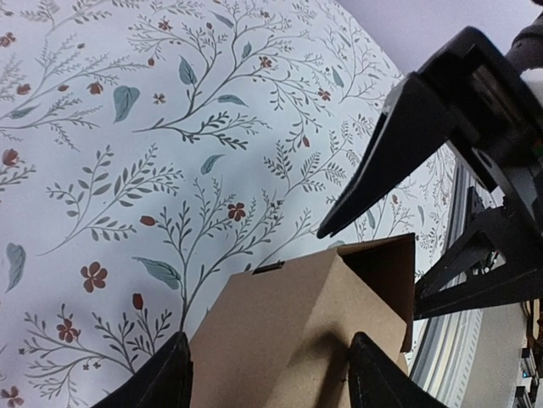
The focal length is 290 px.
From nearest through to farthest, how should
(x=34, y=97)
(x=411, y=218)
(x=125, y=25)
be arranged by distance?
1. (x=34, y=97)
2. (x=125, y=25)
3. (x=411, y=218)

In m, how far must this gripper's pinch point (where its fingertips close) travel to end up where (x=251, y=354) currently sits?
0.009

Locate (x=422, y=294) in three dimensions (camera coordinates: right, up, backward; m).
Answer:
(0.078, -0.048, -0.127)

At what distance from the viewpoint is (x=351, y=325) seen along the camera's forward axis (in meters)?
0.098

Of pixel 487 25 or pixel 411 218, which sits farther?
pixel 487 25

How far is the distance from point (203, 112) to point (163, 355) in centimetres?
18.0

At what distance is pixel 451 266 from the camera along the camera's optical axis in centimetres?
12.7

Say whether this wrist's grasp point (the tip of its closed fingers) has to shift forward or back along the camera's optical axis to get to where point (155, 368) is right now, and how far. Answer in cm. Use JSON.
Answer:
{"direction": "back", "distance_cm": 2.5}

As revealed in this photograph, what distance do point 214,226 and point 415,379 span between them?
283 millimetres

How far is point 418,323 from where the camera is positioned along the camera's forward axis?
0.892 feet

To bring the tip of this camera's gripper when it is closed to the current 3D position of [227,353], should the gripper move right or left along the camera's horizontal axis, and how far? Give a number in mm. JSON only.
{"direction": "left", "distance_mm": 18}

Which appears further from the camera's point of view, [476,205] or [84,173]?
[476,205]

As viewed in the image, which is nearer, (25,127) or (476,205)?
(25,127)

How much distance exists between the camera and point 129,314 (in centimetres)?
14.4

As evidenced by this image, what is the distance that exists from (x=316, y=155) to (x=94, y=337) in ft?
0.746

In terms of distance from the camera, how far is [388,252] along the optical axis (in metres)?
0.147

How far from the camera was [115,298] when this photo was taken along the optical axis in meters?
0.143

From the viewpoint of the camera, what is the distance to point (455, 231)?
38.1cm

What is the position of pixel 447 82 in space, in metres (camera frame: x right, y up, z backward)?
(0.064, 0.042, -0.084)

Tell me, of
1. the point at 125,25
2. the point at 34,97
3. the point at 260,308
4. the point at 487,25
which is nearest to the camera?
the point at 260,308

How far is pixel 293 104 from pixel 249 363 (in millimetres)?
235

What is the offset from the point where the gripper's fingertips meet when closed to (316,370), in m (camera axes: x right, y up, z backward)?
(0.015, -0.004, 0.009)

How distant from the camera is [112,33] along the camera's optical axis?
0.625 feet

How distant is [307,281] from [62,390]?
0.489ft

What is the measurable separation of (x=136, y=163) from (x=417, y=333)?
12.48 inches

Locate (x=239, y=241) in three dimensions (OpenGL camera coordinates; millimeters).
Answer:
(-20, -29, -196)

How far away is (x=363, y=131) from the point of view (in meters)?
0.320
